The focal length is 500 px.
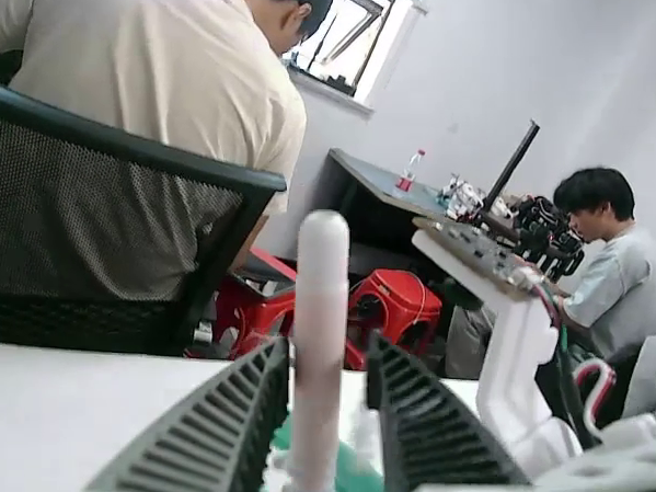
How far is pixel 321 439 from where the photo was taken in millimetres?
135

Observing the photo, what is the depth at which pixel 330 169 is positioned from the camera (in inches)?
94.34

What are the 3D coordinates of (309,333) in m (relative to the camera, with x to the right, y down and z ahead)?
(-0.005, 0.023, 0.130)

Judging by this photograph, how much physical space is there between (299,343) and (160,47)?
533 millimetres

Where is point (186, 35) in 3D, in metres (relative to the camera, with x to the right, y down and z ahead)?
(-0.166, -0.246, 0.578)

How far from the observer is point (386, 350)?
124 mm

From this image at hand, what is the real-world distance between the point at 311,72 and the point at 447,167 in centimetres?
90.4

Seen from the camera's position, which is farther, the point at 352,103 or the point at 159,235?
the point at 352,103

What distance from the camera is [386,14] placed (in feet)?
7.070

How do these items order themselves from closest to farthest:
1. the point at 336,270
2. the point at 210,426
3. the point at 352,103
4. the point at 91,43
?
the point at 210,426
the point at 336,270
the point at 91,43
the point at 352,103

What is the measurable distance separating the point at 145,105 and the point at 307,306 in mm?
518

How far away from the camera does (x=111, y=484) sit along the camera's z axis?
0.253ft

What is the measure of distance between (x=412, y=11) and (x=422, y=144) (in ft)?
2.024

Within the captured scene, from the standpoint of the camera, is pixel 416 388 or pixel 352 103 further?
pixel 352 103

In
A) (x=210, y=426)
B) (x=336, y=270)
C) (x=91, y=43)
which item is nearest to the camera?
(x=210, y=426)

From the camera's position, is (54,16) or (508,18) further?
(508,18)

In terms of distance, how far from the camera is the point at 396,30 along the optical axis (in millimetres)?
2195

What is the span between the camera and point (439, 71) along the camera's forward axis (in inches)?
92.76

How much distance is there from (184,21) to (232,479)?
599 mm

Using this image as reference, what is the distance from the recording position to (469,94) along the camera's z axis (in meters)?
2.472

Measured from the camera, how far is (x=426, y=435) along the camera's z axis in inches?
3.82

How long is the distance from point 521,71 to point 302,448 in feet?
8.974

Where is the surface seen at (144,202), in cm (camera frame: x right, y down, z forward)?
(-21.1, -5.0, 56.3)
